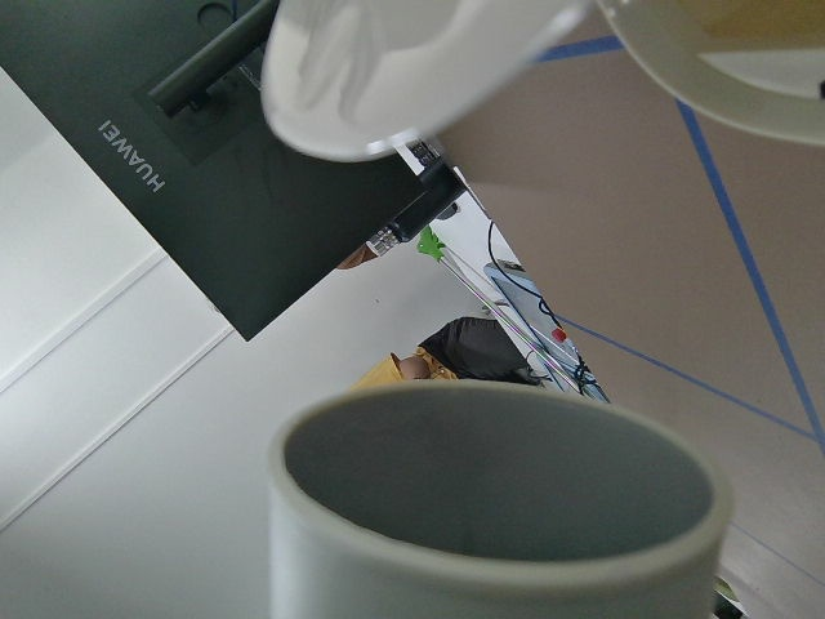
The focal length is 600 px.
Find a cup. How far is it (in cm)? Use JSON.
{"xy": [468, 499], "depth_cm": 14.6}
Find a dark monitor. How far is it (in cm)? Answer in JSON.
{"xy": [255, 218], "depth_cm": 76.7}
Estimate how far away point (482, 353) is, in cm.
196.9
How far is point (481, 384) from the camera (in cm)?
14.5
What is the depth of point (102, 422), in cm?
252.4
